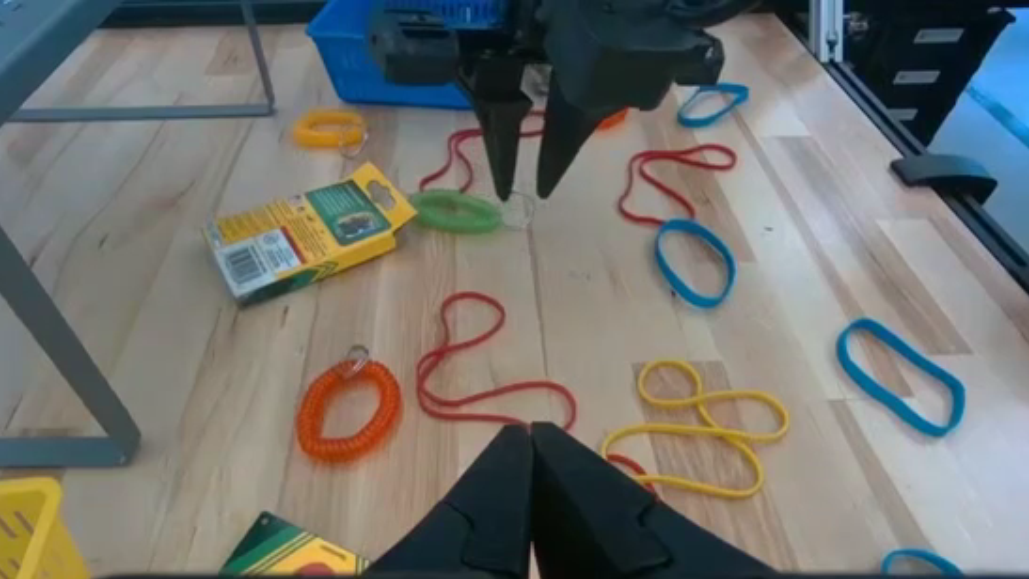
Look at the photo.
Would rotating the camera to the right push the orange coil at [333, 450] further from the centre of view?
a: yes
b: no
a

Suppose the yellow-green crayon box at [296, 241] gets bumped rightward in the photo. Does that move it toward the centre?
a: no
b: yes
b

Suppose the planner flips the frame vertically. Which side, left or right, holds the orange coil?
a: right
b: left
b

